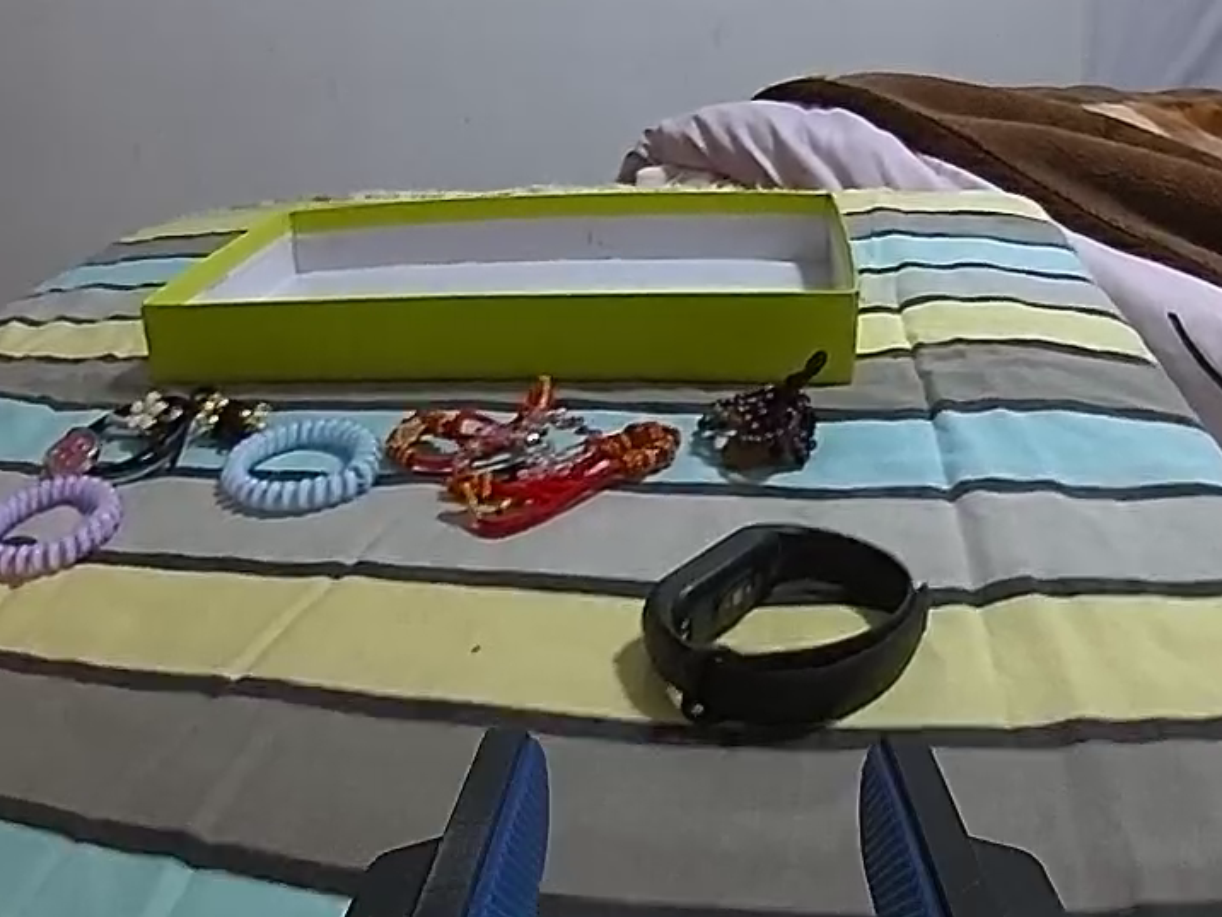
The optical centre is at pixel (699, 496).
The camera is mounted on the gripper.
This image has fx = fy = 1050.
Q1. Locate the black wristband in 3D relative to the camera. Output x, y, z in centimeters, where the axes are x right, y down, z forward.
A1. (2.0, 3.9, 21.4)

